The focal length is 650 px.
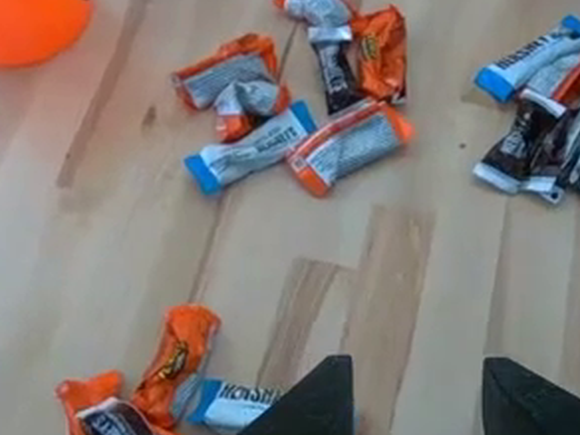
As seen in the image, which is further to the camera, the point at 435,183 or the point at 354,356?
the point at 435,183

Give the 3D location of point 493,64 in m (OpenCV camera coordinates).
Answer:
(0.146, -0.109, 0.456)

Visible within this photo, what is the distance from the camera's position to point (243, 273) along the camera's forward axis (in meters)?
0.42

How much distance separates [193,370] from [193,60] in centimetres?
24.0

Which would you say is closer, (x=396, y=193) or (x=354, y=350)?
(x=354, y=350)

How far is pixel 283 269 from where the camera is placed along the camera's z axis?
0.42 metres

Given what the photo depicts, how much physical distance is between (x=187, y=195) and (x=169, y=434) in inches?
6.46

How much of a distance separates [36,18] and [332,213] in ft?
0.82

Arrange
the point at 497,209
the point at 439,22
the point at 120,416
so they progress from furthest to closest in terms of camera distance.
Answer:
the point at 439,22 → the point at 497,209 → the point at 120,416

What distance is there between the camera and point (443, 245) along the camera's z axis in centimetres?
40.9

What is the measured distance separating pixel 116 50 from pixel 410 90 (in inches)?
8.85

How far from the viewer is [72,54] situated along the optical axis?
51.8 centimetres

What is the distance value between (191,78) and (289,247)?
0.459 feet

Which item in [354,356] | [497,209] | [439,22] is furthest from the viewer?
[439,22]

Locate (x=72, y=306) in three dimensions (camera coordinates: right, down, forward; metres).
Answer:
(-0.137, 0.058, 0.422)

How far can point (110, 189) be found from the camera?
18.07 inches

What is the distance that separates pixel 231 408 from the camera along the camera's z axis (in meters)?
0.36

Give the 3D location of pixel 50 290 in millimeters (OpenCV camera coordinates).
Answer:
(-153, 48, 430)

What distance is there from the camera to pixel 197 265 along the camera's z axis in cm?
42.5

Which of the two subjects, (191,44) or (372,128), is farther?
(191,44)

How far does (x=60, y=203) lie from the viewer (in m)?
0.46

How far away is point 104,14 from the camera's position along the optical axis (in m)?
0.53

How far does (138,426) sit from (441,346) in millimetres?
180
